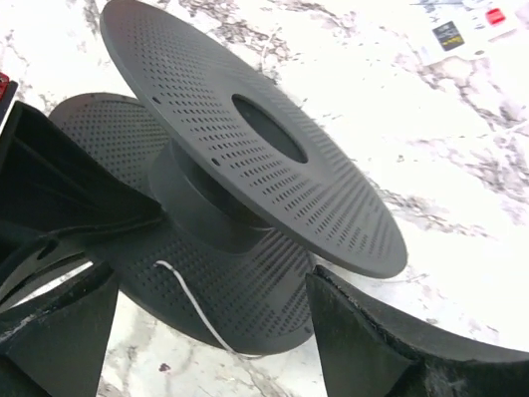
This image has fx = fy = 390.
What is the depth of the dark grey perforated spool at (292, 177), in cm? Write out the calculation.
Real span ≈ 17.1 cm
Edge pixels: (106, 6), (396, 272)
Span in pixels = √((396 − 106)² + (272 − 6)²) = 394 px
Depth = focal length × real span ÷ span in pixels = 390 × 17.1 ÷ 394 = 16.9 cm
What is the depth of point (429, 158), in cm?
33.3
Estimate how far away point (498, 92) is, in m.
0.331
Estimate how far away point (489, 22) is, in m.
0.337
